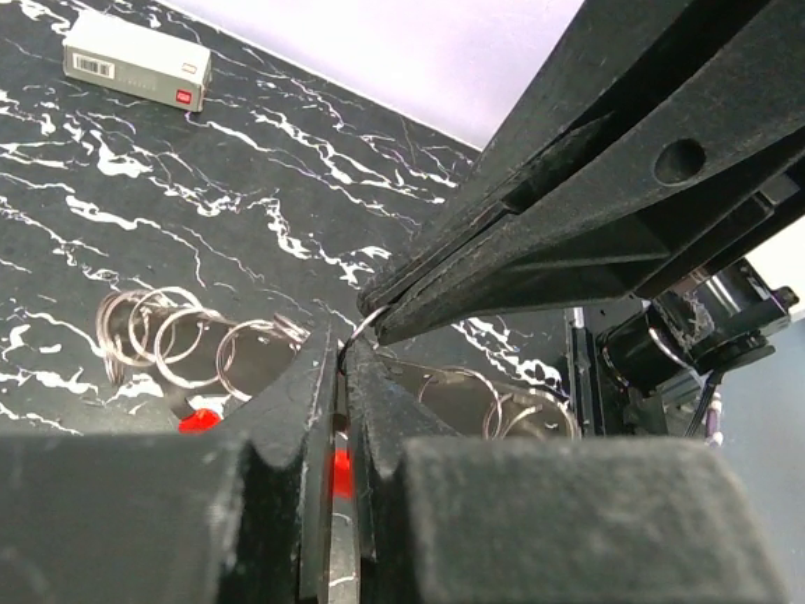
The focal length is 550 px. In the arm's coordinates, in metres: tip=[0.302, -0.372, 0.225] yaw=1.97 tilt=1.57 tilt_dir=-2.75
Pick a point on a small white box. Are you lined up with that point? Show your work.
Small white box: pixel (111, 52)
Where the gripper would land, going straight down: (205, 532)
Gap right in the picture ≈ -0.144 m
Gap up in the picture ≈ 0.344 m
Picture right, in the arm's axes = (cos(yaw), sin(yaw)) = (cos(1.97), sin(1.97)) = (-0.389, 0.921)
Picture up, in the arm's axes = (-sin(yaw), cos(yaw)) = (-0.921, -0.389)
Move = gap right × picture right + gap up × picture up = -0.144 × (-0.389, 0.921) + 0.344 × (-0.921, -0.389) = (-0.261, -0.266) m
Goal = tip + move = (0.302, -0.372) + (-0.261, -0.266) = (0.041, -0.638) m
Distance to move = √((-0.261)² + (-0.266)²) = 0.373 m
Lined up (within 0.02 m)? 0.373 ≥ 0.02, so no
